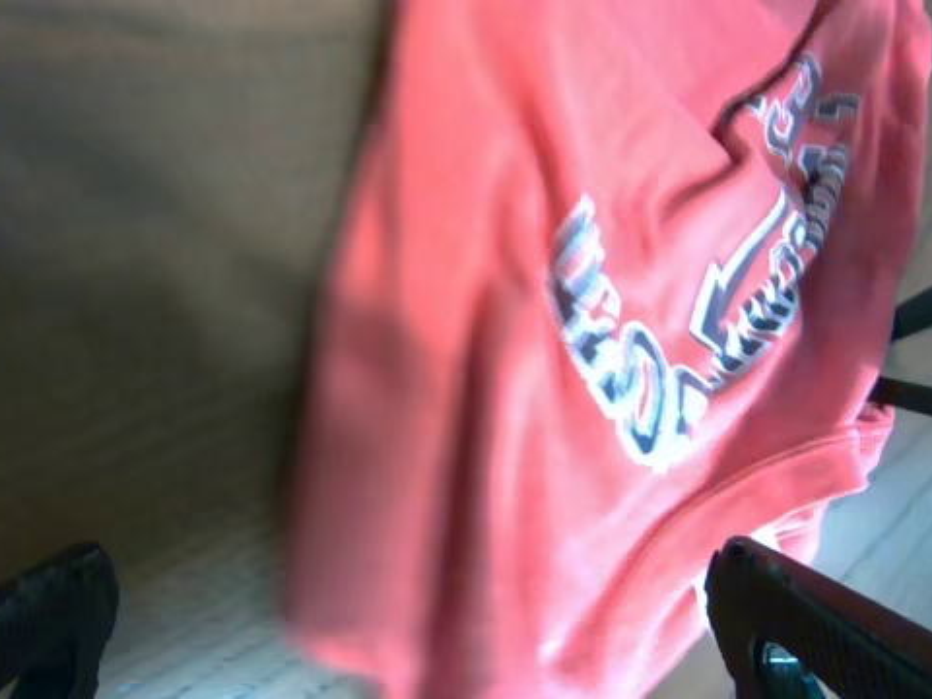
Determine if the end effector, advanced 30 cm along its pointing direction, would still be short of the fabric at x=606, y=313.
No.
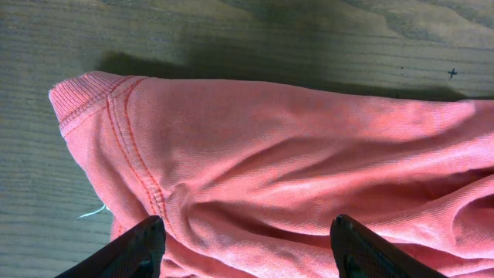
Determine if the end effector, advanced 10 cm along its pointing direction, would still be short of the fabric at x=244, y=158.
No.
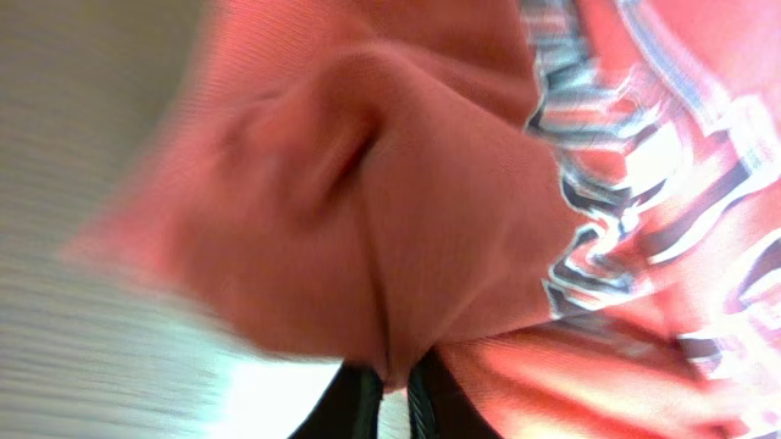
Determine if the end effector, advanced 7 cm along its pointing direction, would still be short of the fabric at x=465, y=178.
No.
